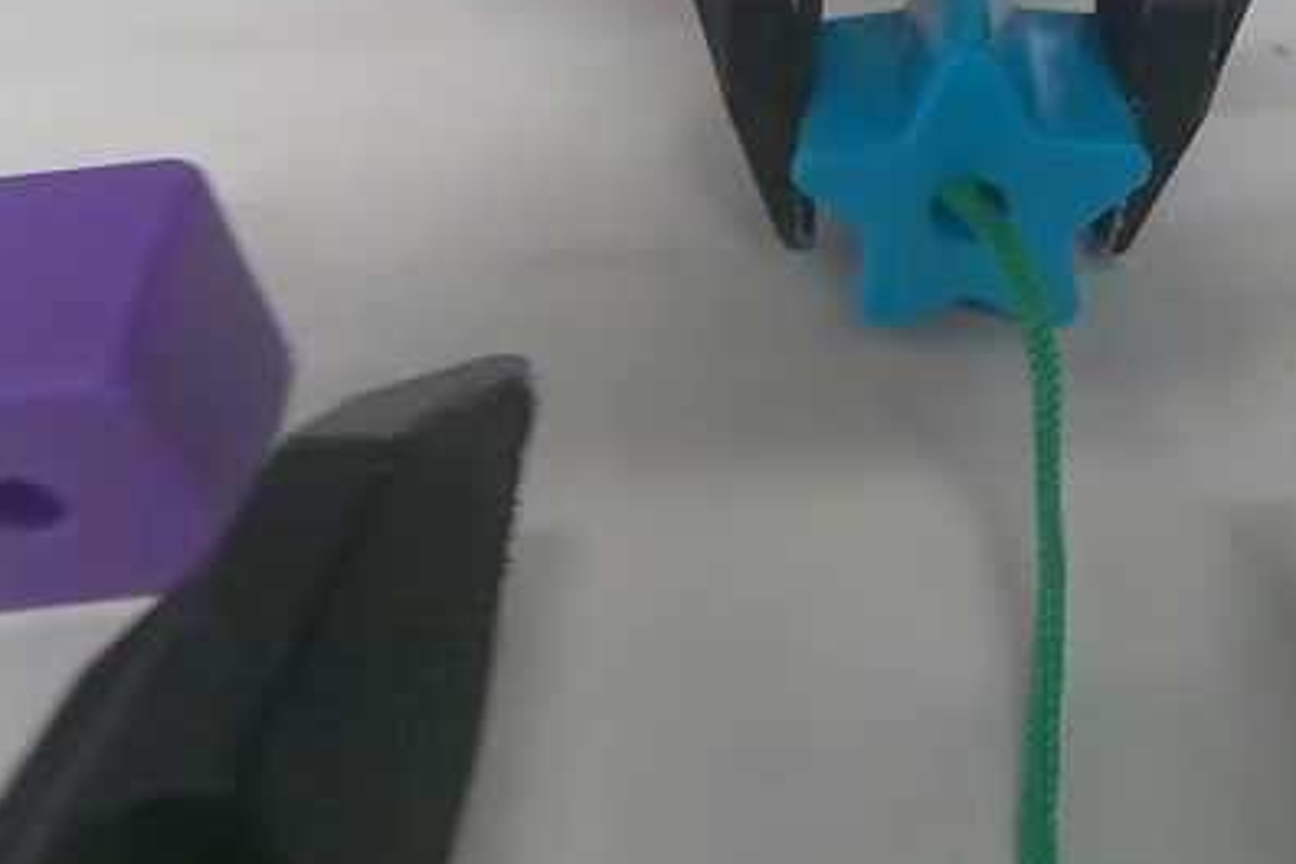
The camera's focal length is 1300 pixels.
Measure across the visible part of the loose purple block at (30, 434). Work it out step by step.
Actual size ≈ 3.9 cm
Edge pixels: (5, 179), (48, 603)
Size in the image = √((48 - 5)² + (603 - 179)²) = 426 px
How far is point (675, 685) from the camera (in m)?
0.11
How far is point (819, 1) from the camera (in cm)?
13.3
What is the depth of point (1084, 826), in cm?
9.9
